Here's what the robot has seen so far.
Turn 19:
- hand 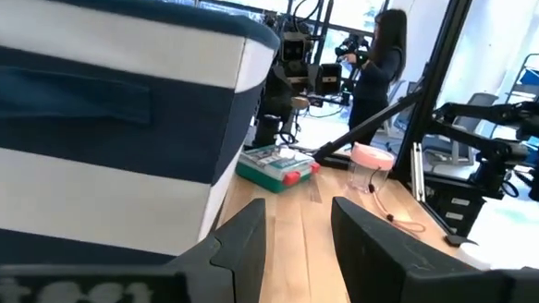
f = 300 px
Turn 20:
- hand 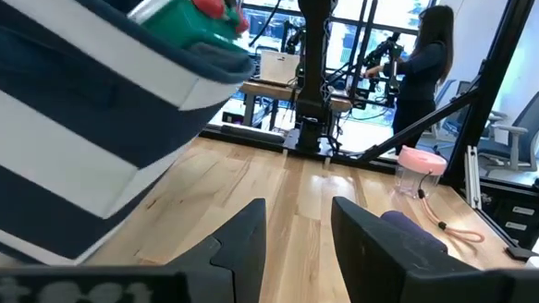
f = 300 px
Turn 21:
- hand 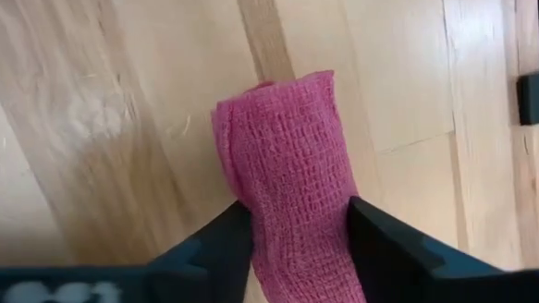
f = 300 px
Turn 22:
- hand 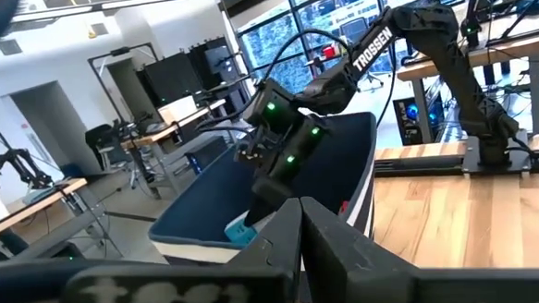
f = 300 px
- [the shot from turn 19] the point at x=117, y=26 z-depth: 17 cm.
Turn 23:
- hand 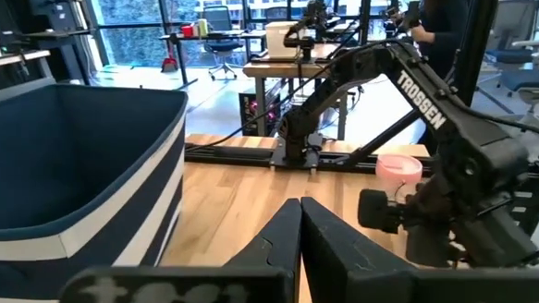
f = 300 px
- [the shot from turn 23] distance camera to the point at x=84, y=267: 28 cm.
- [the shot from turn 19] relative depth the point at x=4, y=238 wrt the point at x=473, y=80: -344 cm.
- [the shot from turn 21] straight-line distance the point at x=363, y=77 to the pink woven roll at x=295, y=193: 7 cm.
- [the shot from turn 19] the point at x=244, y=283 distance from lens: 6 cm.
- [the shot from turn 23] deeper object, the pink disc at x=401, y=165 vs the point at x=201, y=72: The point at x=201, y=72.
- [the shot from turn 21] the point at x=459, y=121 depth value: 14 cm.
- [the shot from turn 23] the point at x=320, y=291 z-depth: 8 cm.
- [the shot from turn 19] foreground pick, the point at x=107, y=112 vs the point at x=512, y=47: The point at x=107, y=112.
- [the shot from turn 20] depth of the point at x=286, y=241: 42 cm.
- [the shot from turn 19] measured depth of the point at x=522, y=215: 317 cm.
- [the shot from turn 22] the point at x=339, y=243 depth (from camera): 7 cm.
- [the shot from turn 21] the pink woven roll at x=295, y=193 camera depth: 9 cm.
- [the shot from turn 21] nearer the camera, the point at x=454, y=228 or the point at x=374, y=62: The point at x=374, y=62.
